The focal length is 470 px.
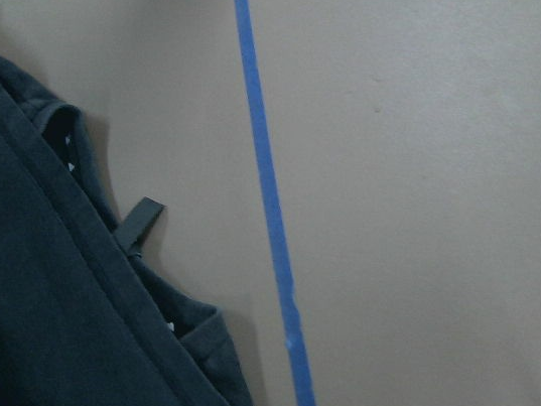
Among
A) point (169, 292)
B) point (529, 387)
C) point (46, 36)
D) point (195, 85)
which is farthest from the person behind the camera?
point (46, 36)

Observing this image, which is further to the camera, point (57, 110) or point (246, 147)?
point (57, 110)

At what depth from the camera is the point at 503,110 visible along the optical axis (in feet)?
0.87

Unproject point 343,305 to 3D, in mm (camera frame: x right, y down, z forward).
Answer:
(40, 56, 254)

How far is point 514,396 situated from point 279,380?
0.383 ft

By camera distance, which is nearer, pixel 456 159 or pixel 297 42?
pixel 456 159

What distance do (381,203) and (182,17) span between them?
20.1 cm

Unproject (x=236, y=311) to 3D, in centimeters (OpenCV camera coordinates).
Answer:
(-2.0, 6.3, 26.8)

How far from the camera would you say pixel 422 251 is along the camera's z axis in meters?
0.25

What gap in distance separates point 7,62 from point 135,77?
0.368 feet

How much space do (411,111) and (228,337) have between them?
0.17 m

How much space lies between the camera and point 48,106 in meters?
0.33

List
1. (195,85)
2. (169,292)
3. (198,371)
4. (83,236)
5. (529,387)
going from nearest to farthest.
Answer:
(529,387) → (198,371) → (169,292) → (83,236) → (195,85)

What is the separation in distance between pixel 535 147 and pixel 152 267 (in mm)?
234

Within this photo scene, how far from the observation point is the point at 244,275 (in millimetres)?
273

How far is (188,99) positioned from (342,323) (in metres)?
0.18

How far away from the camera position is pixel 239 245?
11.02 inches

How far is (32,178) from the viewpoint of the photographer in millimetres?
322

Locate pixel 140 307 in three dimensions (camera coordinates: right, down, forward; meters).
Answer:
(-0.076, 0.061, 0.273)

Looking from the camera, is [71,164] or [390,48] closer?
[390,48]

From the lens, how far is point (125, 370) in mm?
267

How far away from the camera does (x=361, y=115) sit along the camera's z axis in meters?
0.29

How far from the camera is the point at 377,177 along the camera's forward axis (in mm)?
272
